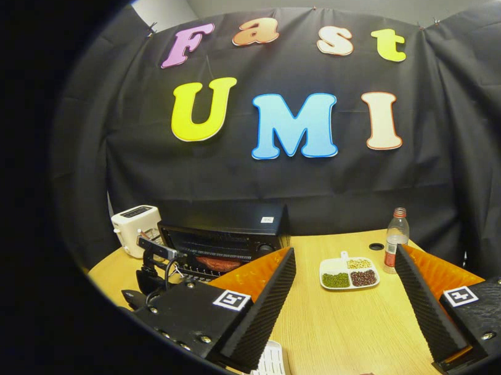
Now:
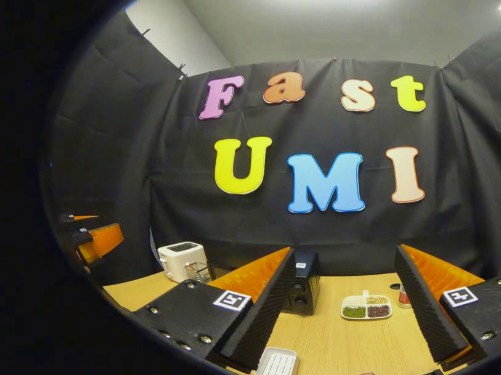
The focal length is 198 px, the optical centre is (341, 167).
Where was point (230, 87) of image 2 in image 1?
[198, 34]
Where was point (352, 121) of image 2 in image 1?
[327, 64]
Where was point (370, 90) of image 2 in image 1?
[348, 37]
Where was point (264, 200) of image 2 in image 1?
[225, 147]
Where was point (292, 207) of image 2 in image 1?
[256, 153]
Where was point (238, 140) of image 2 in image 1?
[200, 83]
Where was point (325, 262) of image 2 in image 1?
[295, 216]
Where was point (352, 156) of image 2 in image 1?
[325, 97]
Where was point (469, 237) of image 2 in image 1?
[448, 193]
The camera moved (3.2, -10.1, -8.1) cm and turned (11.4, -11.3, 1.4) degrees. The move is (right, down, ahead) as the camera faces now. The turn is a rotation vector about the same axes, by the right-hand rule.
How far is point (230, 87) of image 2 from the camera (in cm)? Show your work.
Match in image 1: (198, 34)
Lens distortion: too large to triangulate
Estimated depth ≈ 91.6 cm
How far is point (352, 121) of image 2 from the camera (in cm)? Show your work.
Match in image 1: (327, 64)
Lens distortion: too large to triangulate
Estimated depth ≈ 87.5 cm
